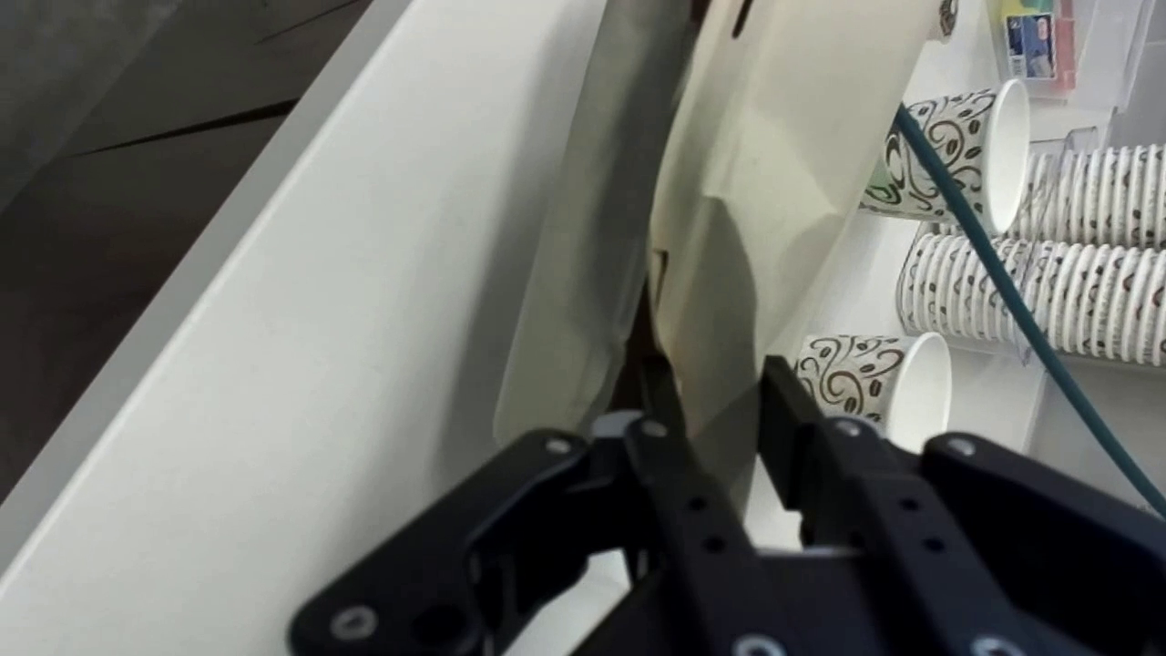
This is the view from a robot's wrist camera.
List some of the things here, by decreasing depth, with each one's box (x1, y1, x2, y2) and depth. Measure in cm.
clear plastic container: [987, 0, 1155, 111], 74.2 cm
patterned paper cup: [861, 79, 1030, 235], 36.1 cm
patterned paper cup: [795, 333, 952, 453], 31.2 cm

